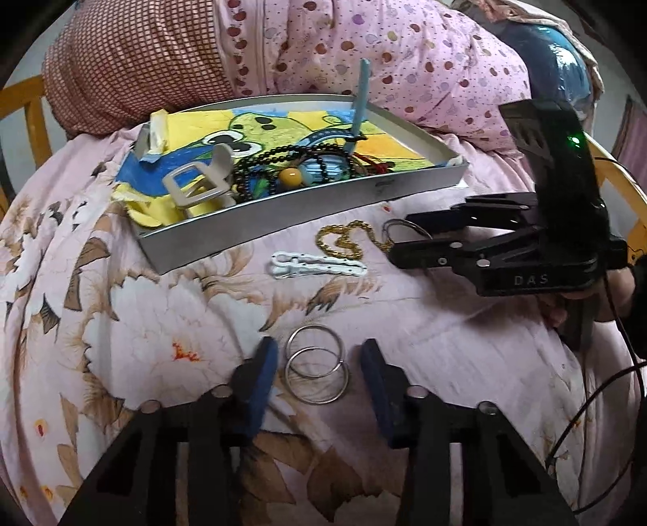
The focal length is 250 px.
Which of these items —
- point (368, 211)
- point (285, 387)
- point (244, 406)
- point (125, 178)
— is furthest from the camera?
point (368, 211)

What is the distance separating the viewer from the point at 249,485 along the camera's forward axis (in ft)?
0.234

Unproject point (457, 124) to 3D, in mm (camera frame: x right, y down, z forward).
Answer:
(273, -311, 362)

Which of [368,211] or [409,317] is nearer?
[409,317]

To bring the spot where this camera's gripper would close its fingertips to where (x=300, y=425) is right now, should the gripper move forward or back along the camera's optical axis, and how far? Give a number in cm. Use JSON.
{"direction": "back", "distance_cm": 3.9}

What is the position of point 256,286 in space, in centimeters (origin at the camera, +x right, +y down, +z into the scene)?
(-3.4, 0.3, 13.3)

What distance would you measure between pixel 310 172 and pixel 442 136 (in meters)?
0.390

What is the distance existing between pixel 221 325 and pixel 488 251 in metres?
0.147

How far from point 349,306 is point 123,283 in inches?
5.37

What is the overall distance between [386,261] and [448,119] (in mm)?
416

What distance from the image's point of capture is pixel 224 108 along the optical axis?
0.265m

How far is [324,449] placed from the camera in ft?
0.283

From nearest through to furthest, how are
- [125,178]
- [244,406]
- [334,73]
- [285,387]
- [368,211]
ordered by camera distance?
1. [244,406]
2. [285,387]
3. [125,178]
4. [368,211]
5. [334,73]

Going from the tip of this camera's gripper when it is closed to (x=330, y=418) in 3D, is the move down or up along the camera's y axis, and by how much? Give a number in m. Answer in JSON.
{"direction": "down", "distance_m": 0.024}

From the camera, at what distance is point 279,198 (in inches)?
5.68

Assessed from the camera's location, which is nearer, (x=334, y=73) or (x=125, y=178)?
(x=125, y=178)

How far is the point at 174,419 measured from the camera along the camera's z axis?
60mm

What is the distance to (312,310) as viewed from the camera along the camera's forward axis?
0.419 ft

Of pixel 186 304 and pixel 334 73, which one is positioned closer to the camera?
pixel 186 304

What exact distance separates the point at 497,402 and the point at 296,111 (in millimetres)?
422

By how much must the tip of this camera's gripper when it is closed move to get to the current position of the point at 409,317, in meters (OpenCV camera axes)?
(0.051, -0.014, 0.003)

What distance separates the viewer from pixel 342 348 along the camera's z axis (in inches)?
4.63

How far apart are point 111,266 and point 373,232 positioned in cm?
17.9

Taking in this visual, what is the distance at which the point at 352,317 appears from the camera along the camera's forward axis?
129 millimetres

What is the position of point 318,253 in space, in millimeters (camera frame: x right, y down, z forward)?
(0, -18, 158)

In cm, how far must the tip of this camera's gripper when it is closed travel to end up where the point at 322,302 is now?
2.4

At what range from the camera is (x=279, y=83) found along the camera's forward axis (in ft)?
1.034
